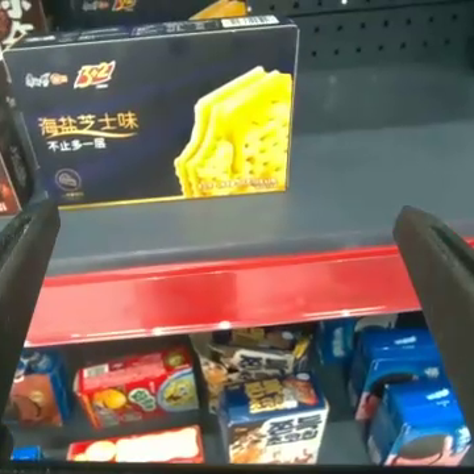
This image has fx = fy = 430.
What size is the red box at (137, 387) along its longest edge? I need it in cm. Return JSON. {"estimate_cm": 15.9}
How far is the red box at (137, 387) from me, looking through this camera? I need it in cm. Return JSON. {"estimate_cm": 59.0}
